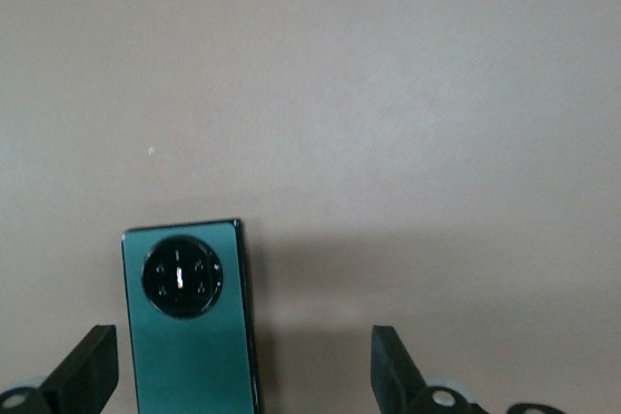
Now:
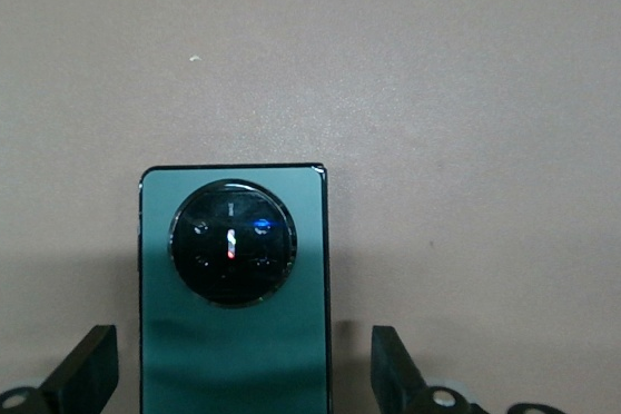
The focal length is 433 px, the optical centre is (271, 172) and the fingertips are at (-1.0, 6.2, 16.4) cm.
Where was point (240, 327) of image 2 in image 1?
[190, 331]
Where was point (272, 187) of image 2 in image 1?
[204, 238]
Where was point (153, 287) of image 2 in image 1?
[135, 308]
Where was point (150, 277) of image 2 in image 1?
[133, 302]
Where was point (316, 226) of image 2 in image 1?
[234, 263]
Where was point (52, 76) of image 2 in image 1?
[59, 169]
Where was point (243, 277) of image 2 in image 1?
[188, 299]
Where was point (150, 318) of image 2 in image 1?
[135, 328]
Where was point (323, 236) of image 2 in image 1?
[239, 269]
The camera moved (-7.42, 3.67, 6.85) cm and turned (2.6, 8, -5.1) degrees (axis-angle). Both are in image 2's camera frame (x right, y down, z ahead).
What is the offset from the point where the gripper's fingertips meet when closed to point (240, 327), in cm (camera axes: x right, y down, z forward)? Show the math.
In image 1: (190, 331)
Lens distortion: small
Corrected for the turn = (190, 331) rotated by (-2.6, -8, 5.1) degrees = (107, 349)
Disparity in x = 107 − 240 = -133 px
Pixels from centre = 107 − 271 = -164 px
Depth = (focal length × move right − pixels from centre × move ahead) ÷ disparity = (433 × (-7.42) − (-164) × 6.85) ÷ (-133) = (-3212.86 − (-1123.4)) ÷ (-133) = -2089.46 ÷ (-133) = 15.7 cm
Right of the camera = (x − centre x) × depth ÷ focal length = (240 − 271) × 15.7 ÷ 433 = -1.1 cm
Down from the camera = (y − centre y) × depth ÷ focal length = (327 − 172) × 15.7 ÷ 433 = 5.6 cm
Offset = (right, down, depth) − fingertips = (-1.1, 5.6, 15.7) − (-1.0, 6.2, 16.4) = (-0.1, -0.6, -0.7) cm
Between the fingers? yes
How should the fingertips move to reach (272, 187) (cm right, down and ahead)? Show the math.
In image 1: (204, 238)
Lens distortion: small
Corrected for the turn = (204, 238) rotated by (-2.6, -8, 5.1) degrees = (133, 252)
Disparity in x = 133 − 272 = -139 px
Pixels from centre = 133 − 271 = -138 px
Depth = (focal length × move right − pixels from centre × move ahead) ÷ disparity = (433 × (-7.42) − (-138) × 6.85) ÷ (-139) = (-3212.86 − (-945.3)) ÷ (-139) = -2267.56 ÷ (-139) = 16.3 cm
Right of the camera = (x − centre x) × depth ÷ focal length = (272 − 271) × 16.3 ÷ 433 = 0.0 cm
Down from the camera = (y − centre y) × depth ÷ focal length = (187 − 172) × 16.3 ÷ 433 = 0.6 cm
Offset = (right, down, depth) − fingertips = (0.0, 0.6, 16.3) − (-1.0, 6.2, 16.4) = (1.0, -5.6, -0.1) cm
Between the fingers? no
